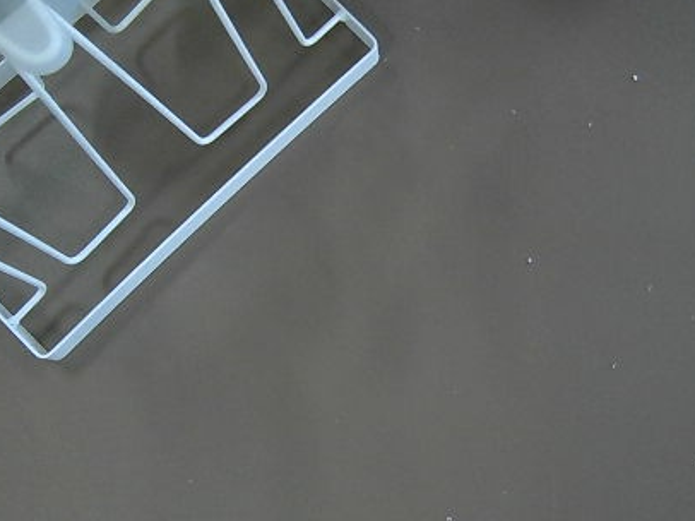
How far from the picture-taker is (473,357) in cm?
38.1

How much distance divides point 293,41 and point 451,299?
0.510 ft

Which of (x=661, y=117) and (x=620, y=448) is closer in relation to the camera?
(x=620, y=448)

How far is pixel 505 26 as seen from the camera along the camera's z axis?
415 millimetres

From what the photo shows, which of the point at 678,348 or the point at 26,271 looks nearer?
the point at 678,348

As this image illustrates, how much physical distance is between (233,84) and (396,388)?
0.574ft

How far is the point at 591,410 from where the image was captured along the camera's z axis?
0.371 m

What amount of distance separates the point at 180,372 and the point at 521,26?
0.245 metres

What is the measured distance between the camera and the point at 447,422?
1.233ft

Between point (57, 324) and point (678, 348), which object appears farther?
point (57, 324)

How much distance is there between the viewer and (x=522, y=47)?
41.2 cm

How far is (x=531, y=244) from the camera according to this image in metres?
0.390

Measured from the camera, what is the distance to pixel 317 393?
1.262 ft

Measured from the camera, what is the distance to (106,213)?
413 millimetres

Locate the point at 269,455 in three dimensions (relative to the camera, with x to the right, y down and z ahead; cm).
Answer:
(-3.7, 9.3, 38.1)

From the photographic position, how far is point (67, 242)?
1.351 ft

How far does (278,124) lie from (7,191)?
140 millimetres

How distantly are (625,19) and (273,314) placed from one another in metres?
0.235

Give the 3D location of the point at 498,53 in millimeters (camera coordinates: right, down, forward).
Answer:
(78, -106, 412)

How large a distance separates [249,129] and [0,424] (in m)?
0.188

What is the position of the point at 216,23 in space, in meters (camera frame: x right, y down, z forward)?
(-0.066, -0.121, 0.428)
